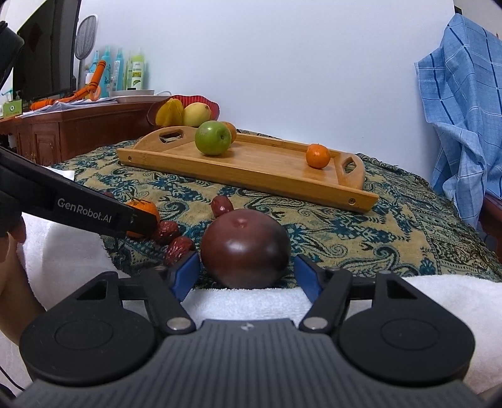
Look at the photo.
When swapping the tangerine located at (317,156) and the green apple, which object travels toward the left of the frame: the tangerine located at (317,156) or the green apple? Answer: the tangerine
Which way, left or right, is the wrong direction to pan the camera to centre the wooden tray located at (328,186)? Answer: left
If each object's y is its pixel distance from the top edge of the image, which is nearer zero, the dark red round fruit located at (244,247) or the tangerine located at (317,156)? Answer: the tangerine
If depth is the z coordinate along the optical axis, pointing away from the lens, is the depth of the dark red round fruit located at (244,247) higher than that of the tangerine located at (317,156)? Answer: no
